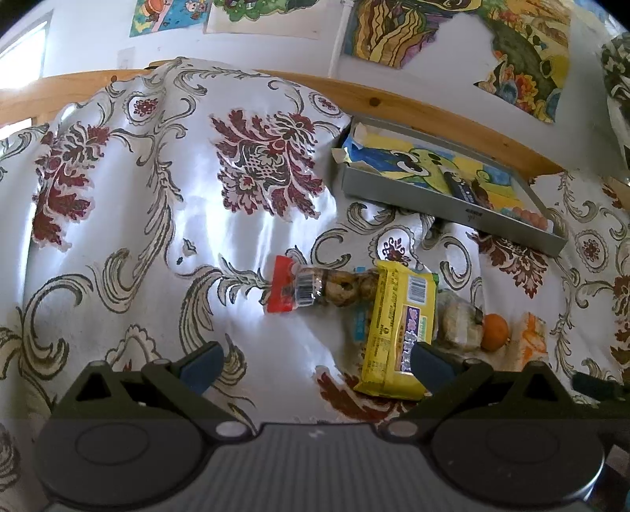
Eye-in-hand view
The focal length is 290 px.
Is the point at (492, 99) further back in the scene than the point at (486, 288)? Yes.
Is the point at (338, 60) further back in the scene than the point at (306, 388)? Yes.
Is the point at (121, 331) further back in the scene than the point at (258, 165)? No.
